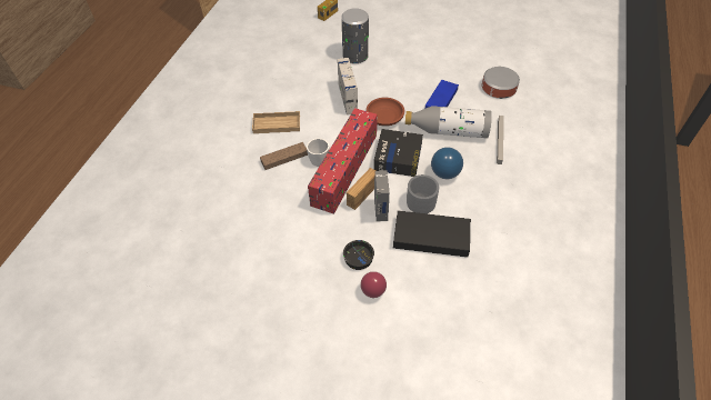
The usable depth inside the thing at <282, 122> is 1.3 cm.
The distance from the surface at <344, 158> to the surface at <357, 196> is 8.4 cm.
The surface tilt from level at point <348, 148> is 0°.
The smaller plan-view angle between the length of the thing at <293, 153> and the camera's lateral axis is 26°.
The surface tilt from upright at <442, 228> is 90°.
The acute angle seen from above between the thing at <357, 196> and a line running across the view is 54°.
